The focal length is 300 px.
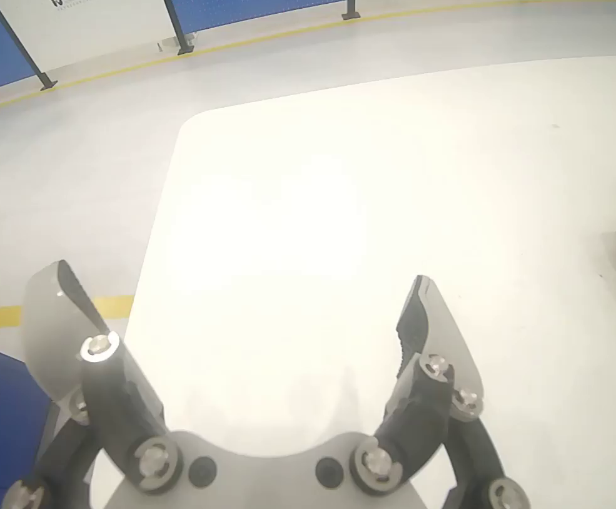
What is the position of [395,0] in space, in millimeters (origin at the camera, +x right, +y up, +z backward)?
(765, 2201, -2651)

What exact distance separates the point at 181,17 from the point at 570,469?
3481 mm

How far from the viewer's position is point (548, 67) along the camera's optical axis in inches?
19.66

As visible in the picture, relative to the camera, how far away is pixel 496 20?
7.699 ft

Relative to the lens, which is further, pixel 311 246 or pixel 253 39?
pixel 253 39

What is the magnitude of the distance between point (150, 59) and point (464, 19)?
2736 millimetres

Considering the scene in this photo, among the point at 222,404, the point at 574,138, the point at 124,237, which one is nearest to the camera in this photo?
the point at 222,404

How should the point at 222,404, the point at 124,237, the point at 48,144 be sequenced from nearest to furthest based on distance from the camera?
the point at 222,404 < the point at 124,237 < the point at 48,144

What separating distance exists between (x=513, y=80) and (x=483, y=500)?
59.4cm

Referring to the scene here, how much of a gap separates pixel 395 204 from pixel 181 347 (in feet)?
0.876

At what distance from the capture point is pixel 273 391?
0.226 m

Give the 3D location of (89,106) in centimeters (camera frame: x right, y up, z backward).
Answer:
(-182.5, 125.4, -227.1)

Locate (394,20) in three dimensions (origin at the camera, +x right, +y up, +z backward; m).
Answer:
(0.714, 1.930, -2.534)

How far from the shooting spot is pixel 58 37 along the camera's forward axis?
2400 millimetres

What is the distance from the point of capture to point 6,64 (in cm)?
239.2

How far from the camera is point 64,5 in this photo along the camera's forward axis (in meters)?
2.251

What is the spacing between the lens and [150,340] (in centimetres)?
25.6

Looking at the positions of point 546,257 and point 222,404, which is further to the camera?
point 546,257

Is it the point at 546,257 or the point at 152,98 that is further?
the point at 152,98

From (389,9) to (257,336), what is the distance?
11.114ft

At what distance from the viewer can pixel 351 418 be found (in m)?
0.214

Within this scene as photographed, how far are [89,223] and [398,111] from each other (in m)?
1.596

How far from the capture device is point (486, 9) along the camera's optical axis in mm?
2486
